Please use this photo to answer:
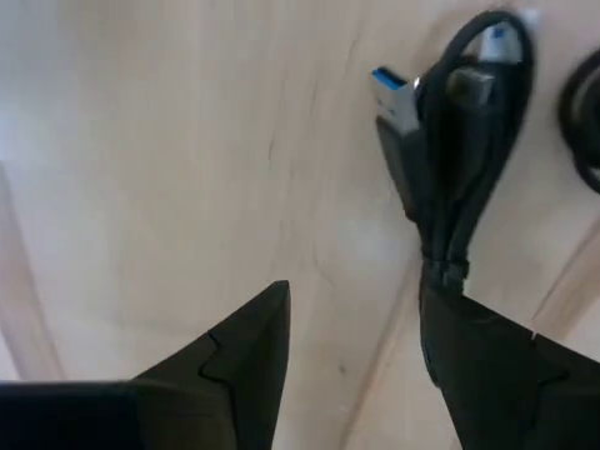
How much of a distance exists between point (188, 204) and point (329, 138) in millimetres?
63

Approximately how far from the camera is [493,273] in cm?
17.2

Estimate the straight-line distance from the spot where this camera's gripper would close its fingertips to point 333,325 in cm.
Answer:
9.2

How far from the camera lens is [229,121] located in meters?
0.148

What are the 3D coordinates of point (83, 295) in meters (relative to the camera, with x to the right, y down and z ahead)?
(-0.100, 0.033, 0.192)

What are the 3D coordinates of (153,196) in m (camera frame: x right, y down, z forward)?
(-0.058, -0.011, 0.164)

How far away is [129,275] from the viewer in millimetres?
185

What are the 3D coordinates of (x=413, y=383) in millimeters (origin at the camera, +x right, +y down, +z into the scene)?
(62, 86, 215)

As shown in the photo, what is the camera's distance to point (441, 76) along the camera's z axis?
119 millimetres

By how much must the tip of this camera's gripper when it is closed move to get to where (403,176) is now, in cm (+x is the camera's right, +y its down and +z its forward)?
(1.9, -3.6, 2.5)

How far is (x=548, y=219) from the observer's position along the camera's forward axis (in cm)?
15.9

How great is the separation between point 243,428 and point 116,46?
12.8cm

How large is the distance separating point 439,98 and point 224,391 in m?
0.105

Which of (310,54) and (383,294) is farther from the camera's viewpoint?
(383,294)

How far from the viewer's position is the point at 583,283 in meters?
0.177

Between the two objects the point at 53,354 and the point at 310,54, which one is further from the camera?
the point at 53,354

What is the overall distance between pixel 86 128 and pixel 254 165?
62mm

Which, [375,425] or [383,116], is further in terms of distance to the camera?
[375,425]

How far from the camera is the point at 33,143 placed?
0.155m

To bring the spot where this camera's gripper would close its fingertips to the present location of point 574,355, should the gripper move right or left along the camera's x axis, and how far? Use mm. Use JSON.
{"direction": "right", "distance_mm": 29}

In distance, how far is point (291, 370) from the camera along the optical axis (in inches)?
8.36

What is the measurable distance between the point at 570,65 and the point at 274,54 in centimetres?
9.5

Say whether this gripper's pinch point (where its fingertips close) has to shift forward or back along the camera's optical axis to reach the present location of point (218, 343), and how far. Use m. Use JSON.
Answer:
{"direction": "back", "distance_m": 0.038}

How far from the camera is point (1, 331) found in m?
0.205

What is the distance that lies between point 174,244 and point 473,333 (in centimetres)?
13.3
